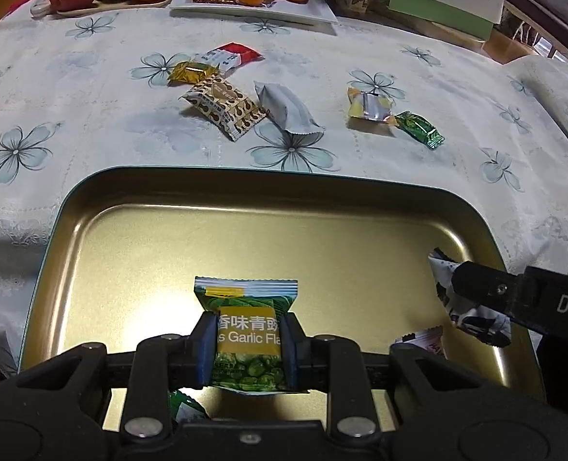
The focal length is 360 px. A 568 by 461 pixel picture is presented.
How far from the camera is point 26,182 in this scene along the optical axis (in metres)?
0.240

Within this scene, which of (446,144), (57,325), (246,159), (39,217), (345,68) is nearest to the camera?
(57,325)

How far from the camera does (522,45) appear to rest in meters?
2.045

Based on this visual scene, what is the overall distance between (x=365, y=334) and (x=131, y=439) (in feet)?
0.622

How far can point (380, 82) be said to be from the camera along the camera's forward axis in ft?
1.383

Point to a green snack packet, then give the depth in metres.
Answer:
(246, 333), 0.133 metres

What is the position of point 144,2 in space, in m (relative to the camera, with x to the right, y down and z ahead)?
(-0.216, -0.373, 0.467)

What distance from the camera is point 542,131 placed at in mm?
473

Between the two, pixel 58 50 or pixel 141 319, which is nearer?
pixel 141 319

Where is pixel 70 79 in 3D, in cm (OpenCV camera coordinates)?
(-23.5, -17.3, 32.7)

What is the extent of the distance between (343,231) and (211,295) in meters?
0.147

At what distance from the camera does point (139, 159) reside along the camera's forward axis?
27.5 centimetres

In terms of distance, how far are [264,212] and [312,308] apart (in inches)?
3.09

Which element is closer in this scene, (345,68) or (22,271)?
(22,271)

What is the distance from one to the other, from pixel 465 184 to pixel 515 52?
8.331 ft

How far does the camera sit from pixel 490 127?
42.3cm

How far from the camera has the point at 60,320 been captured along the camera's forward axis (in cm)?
18.2

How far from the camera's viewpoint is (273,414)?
18.3cm
